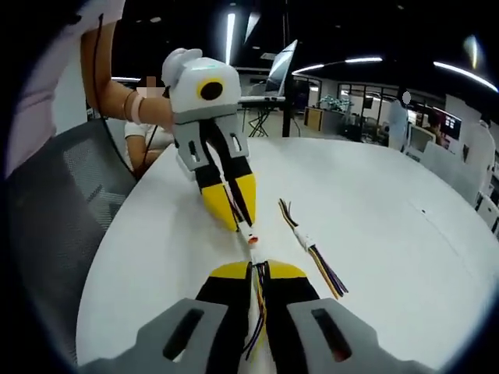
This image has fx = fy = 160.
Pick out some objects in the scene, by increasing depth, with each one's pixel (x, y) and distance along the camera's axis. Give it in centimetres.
multicolored wire bundle: [337, 288], 12.7 cm
laptop: [274, 85], 57.1 cm
wooden cabinet: [327, 121], 413.1 cm

